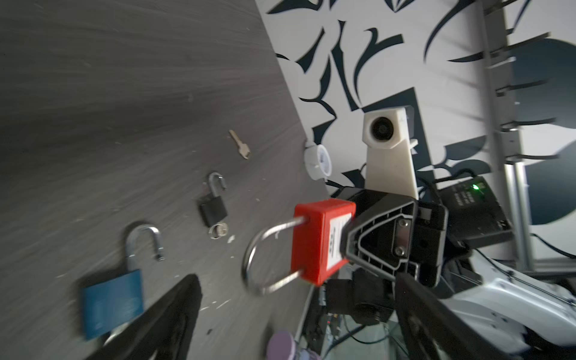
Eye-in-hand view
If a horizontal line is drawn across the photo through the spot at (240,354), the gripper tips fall above it.
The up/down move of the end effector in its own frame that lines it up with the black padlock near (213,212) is 2.7in down.
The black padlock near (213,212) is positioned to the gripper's left.
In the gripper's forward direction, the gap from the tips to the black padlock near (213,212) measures 5.8in.
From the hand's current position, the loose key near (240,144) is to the left.
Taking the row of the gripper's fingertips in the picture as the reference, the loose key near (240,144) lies above it.
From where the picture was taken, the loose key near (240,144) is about 13.4in away.
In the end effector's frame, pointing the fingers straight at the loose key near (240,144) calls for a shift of 3.4in left and 1.0in down.
